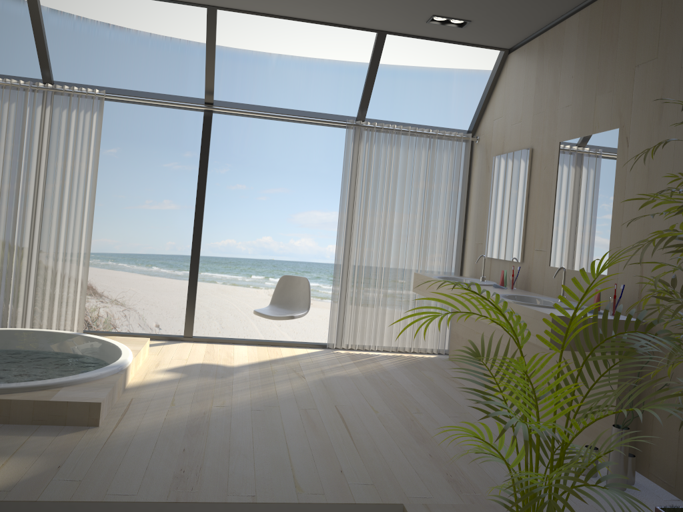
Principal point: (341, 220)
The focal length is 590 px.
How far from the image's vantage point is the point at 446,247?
5474 millimetres

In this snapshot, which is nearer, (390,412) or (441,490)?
(441,490)

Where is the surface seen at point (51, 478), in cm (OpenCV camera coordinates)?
(-118, 105, 241)

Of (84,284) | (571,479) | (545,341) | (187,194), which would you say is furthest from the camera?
(187,194)

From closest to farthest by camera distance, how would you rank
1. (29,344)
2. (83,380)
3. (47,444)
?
(47,444) → (83,380) → (29,344)

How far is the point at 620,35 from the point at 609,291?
1.52 meters

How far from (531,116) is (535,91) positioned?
19 centimetres

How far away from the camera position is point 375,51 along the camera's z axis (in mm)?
4965

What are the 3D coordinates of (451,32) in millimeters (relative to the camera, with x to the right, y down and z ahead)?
(882, -1504, 4715)

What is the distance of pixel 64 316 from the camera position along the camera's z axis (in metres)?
4.97

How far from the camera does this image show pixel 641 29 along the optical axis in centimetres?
333

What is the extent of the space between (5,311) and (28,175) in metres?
1.14

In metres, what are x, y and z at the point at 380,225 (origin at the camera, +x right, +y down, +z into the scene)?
(0.36, 0.05, 5.38)

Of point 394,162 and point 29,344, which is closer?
point 29,344

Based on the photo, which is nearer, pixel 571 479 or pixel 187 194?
pixel 571 479

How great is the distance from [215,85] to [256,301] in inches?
225

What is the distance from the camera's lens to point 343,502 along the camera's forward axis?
7.96ft

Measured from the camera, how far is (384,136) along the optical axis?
543 centimetres

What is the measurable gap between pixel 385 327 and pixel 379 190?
1.26 m

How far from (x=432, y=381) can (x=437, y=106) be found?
11907 mm

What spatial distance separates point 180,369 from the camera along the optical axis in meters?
4.26

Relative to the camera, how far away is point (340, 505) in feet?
7.91

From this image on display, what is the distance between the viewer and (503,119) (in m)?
5.03
